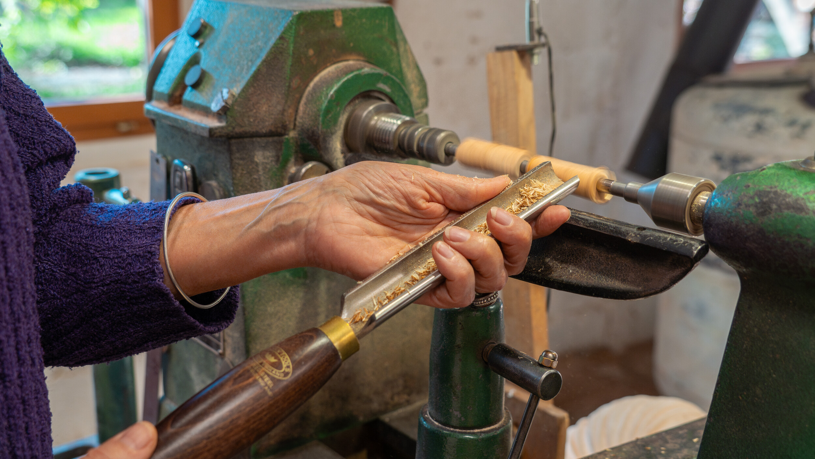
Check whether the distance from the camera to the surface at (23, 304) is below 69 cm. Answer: Yes.
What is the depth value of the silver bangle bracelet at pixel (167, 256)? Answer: 49.7 cm.
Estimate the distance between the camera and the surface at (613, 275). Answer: 44.5 cm.
